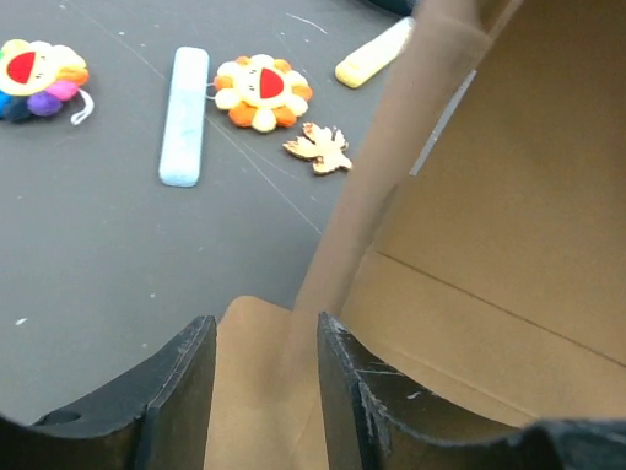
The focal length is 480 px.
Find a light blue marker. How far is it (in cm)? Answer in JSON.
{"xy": [181, 149], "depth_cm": 28.9}
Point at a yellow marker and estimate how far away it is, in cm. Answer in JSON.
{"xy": [377, 53], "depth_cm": 38.1}
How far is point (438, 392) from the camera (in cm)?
24.2
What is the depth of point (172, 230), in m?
0.27
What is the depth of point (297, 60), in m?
0.38
